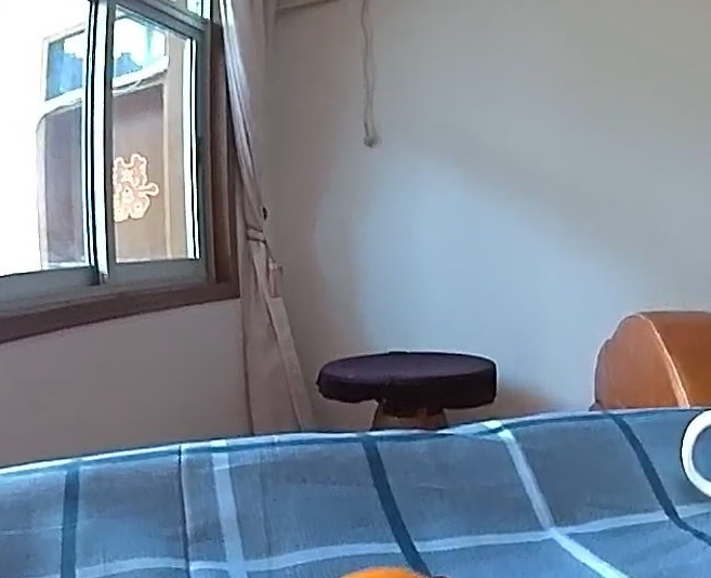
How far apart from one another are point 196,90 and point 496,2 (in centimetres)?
120.4

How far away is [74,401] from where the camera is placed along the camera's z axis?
5.217 ft

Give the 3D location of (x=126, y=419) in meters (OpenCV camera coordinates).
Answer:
(-0.659, 0.345, 1.795)

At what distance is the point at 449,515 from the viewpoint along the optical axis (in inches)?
16.04

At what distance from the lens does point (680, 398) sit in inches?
48.94

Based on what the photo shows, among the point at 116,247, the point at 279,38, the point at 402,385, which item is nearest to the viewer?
the point at 116,247

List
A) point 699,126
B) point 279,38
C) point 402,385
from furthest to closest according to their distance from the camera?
point 279,38
point 699,126
point 402,385

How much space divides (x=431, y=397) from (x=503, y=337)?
1.822ft

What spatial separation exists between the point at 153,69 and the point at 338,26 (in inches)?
32.80

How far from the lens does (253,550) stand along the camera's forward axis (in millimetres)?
368

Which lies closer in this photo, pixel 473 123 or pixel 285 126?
pixel 473 123

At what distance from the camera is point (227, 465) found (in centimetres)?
42.6

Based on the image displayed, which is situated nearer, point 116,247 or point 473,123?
point 116,247

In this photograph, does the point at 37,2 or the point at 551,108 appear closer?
the point at 37,2

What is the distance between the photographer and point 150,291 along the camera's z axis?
196.2 cm

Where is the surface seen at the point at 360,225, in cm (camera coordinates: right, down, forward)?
(2.0, -25.9, 268.2)

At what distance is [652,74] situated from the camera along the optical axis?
7.673 ft

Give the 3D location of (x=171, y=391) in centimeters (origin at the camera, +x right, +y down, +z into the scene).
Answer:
(-58.4, 30.4, 203.1)

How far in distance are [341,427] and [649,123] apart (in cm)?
169.2

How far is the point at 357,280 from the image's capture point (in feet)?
8.84

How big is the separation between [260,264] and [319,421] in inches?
25.94

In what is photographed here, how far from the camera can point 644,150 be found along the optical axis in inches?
92.95

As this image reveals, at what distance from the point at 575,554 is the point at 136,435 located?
166.9 centimetres
